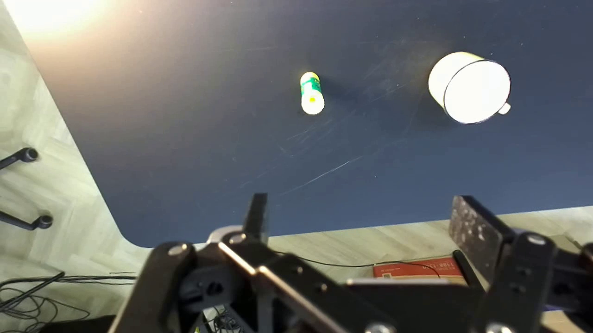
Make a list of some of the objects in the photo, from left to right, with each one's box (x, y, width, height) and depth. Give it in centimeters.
black cable: [0, 272, 136, 61], 196.5 cm
black chair base: [0, 147, 53, 83], 145.2 cm
green white glue stick: [300, 72, 24, 43], 47.1 cm
red box: [373, 256, 94, 29], 169.5 cm
white enamel mug: [428, 52, 83, 71], 48.7 cm

